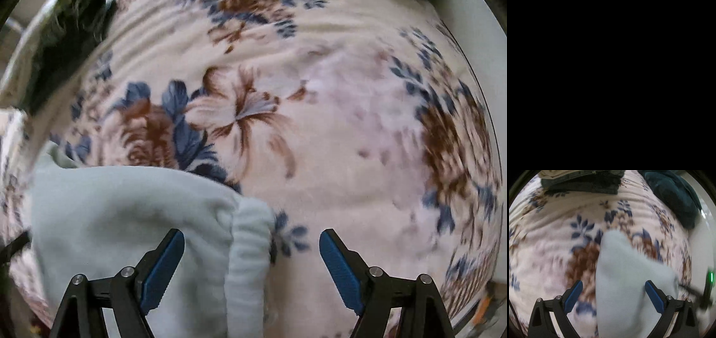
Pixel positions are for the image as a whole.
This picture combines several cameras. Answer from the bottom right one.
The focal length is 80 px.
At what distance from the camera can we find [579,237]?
18.9 centimetres

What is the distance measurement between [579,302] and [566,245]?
0.150 m

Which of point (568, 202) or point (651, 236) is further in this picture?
point (651, 236)

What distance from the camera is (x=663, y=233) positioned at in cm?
32.1

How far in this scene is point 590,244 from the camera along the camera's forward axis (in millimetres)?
198

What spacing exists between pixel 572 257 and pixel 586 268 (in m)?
0.044

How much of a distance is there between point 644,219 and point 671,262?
0.790ft

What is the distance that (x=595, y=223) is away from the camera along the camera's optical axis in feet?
0.684

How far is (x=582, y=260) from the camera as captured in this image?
187 mm

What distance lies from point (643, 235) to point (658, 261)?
0.389 ft

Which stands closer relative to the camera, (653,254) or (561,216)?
(561,216)

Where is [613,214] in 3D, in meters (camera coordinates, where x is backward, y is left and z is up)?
(-0.234, -0.001, 0.142)

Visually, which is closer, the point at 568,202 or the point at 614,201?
the point at 568,202

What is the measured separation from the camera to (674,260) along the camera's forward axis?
0.326 m

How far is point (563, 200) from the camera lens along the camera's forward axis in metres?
0.172

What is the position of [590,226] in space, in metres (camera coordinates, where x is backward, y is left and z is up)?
(-0.202, 0.064, 0.084)

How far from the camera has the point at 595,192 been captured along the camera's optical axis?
8.54 inches
